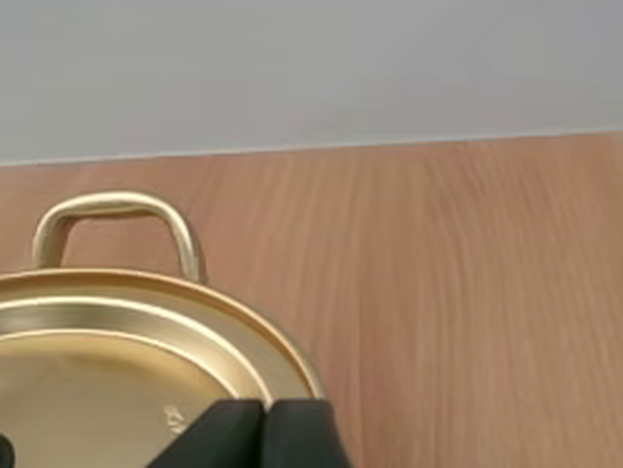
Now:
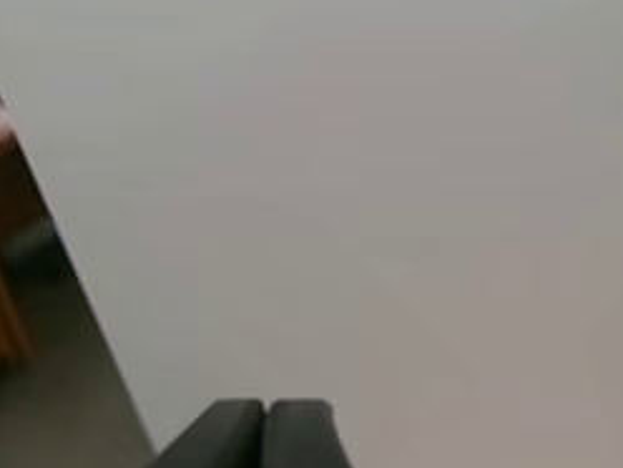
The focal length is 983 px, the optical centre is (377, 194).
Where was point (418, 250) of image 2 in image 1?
out of view
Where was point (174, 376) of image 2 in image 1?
out of view
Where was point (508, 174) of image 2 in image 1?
out of view
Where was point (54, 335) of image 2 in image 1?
out of view
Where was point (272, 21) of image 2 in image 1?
out of view
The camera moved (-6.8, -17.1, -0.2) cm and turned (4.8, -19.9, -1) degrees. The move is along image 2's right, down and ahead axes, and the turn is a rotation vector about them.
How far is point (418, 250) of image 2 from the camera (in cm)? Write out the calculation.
In image 1: out of view, so can't triangulate
Estimated depth ≈ 49.7 cm
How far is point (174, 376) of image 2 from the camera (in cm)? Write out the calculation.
In image 1: out of view, so can't triangulate
Estimated depth ≈ 60.9 cm
